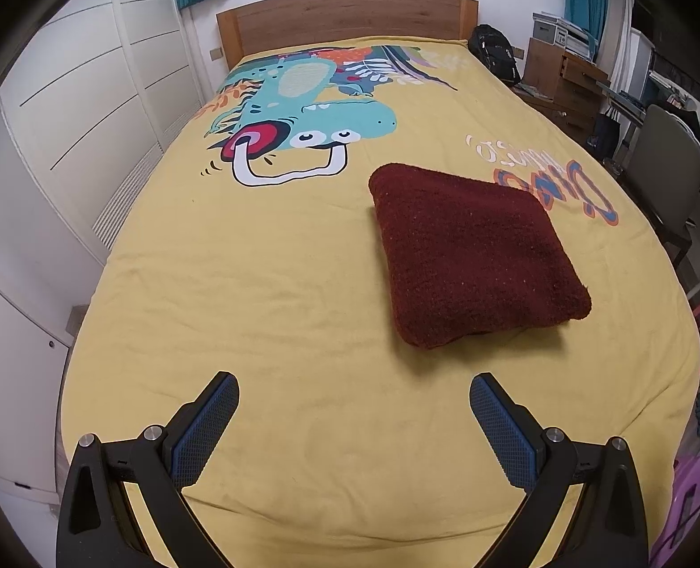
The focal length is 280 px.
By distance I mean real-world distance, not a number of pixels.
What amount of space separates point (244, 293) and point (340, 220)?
0.18m

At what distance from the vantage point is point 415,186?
0.31 metres

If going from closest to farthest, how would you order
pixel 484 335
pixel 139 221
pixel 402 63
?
pixel 484 335 < pixel 139 221 < pixel 402 63

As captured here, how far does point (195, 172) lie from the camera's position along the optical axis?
1.849ft

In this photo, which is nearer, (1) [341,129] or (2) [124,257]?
(2) [124,257]

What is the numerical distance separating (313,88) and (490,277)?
0.95 meters

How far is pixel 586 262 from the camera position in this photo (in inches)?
13.50

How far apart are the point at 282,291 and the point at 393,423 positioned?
0.697 feet

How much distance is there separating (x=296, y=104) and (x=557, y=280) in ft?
2.76

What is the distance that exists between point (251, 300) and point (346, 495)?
0.27 metres

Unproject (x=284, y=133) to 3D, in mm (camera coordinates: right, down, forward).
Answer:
(-164, -377, 602)

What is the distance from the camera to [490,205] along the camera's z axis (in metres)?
0.31

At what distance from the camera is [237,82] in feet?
3.15

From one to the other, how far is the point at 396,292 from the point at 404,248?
0.05 meters

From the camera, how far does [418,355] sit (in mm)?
297

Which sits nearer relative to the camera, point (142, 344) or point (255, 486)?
point (255, 486)

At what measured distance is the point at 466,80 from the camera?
88.3 centimetres

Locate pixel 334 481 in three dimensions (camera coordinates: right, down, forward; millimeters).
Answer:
(-16, 202, 230)

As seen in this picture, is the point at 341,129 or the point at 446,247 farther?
the point at 341,129

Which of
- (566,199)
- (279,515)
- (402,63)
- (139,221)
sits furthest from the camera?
(402,63)

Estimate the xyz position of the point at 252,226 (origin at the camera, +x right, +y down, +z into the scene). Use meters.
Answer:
(-0.159, -0.094, 0.424)

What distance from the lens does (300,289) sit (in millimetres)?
352

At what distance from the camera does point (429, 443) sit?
0.24 meters
